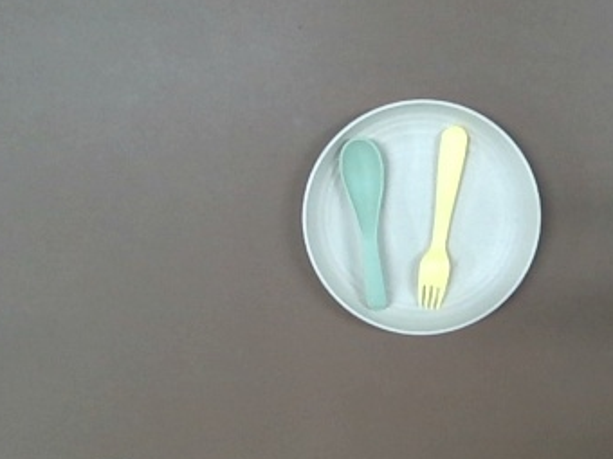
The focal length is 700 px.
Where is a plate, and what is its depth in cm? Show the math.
Location: (496, 215)
Edge pixels: (301, 217), (539, 217)
Span in the image = 539 - 301 = 238 px
Actual span: about 20.1 cm
Distance from the camera = focal length * actual span / span in the image = 700 * 20.1 / 238 = 59.1 cm
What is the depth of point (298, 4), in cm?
57.5
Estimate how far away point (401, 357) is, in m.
0.62
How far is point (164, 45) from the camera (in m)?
0.58
